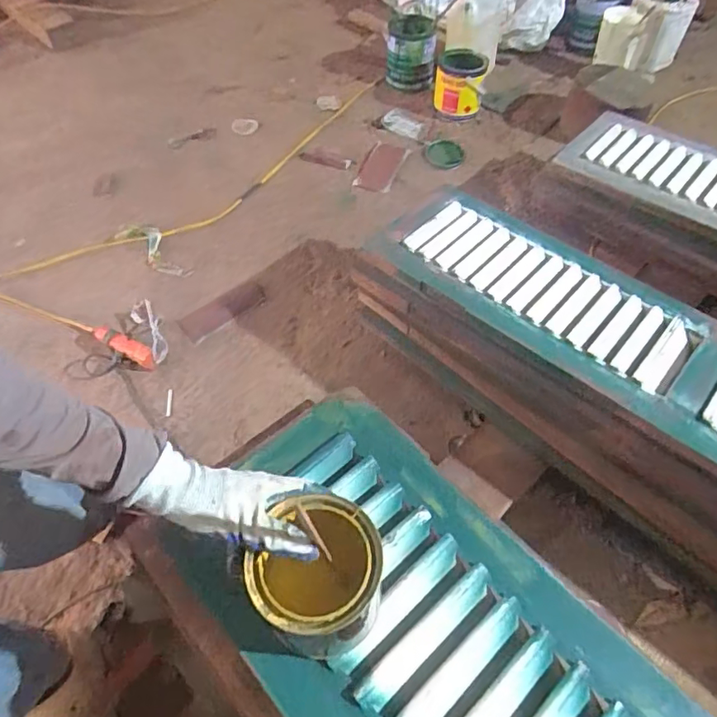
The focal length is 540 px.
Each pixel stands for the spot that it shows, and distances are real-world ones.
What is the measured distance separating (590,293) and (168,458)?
82.7 centimetres

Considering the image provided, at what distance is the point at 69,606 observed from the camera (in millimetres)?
945

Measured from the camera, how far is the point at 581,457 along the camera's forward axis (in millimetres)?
977

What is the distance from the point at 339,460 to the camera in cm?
63.0

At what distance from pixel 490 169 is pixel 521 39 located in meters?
0.685

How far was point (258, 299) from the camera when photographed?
4.361ft

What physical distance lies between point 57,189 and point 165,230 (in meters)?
0.422

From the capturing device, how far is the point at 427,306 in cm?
101.0

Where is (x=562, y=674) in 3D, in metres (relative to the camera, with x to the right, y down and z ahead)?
(0.191, 0.295, 0.509)

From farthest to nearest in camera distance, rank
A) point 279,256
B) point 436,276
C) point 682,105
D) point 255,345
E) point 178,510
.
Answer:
point 682,105 > point 279,256 > point 255,345 > point 436,276 > point 178,510

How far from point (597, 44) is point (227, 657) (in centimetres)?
215.9

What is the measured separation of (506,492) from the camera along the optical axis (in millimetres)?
1035

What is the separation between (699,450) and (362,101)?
1.534 m

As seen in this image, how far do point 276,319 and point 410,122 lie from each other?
84.6 centimetres

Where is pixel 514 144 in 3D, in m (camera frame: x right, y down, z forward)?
(0.480, -0.661, 1.678)

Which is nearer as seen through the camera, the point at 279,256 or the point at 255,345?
the point at 255,345

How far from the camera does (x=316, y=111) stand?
1791mm

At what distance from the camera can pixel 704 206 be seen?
1.180 metres

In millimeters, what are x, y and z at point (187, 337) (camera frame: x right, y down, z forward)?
(-402, -50, 1280)

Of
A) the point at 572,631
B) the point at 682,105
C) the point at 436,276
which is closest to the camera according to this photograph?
the point at 572,631

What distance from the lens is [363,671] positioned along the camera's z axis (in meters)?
0.502

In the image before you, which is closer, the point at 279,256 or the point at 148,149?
the point at 279,256

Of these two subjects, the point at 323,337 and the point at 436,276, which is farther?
the point at 323,337
